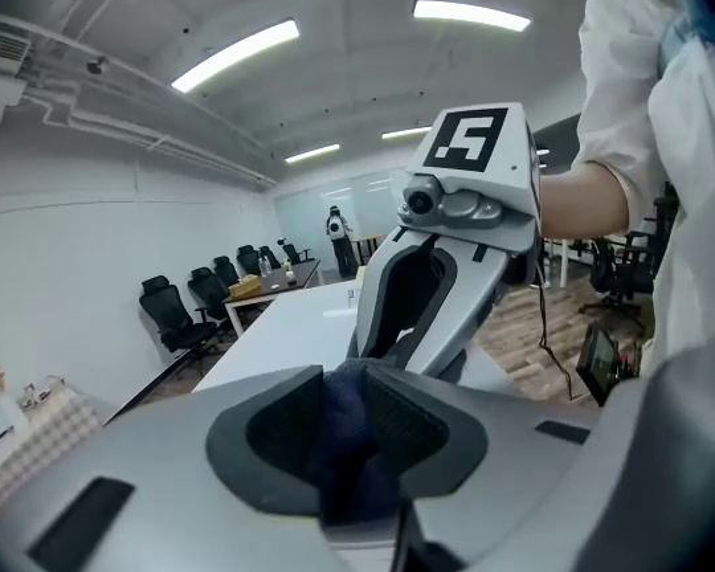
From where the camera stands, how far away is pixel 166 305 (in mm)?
1729

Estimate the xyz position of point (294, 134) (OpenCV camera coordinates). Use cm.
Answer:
(-139.5, -344.8, 369.8)

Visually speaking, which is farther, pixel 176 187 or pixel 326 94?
pixel 326 94

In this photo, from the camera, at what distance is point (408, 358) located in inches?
4.82

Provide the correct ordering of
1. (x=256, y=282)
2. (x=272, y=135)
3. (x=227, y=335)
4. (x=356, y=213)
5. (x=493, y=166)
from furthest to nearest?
1. (x=356, y=213)
2. (x=272, y=135)
3. (x=227, y=335)
4. (x=256, y=282)
5. (x=493, y=166)

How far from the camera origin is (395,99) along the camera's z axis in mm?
3379

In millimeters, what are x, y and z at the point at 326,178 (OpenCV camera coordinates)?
(-804, -2871, 4834)

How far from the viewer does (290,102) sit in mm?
2792

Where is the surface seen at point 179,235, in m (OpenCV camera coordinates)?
(-2.548, -0.703, 2.198)

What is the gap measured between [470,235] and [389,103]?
5327 mm

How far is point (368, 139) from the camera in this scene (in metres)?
4.475

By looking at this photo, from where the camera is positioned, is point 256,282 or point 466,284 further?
point 256,282

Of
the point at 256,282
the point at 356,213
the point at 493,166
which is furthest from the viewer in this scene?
the point at 356,213

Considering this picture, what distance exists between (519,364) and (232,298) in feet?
7.916

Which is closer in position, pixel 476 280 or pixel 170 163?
pixel 476 280

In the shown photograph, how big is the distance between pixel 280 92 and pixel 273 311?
411.1cm

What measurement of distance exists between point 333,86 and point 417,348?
4460 mm

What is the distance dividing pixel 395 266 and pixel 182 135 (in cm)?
392.8

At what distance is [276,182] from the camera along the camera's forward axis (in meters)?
4.699

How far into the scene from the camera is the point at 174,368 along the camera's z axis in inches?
70.72

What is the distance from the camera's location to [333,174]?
480.1cm

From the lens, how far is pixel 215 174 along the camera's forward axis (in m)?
2.998

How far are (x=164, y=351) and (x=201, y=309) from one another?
28.89 inches
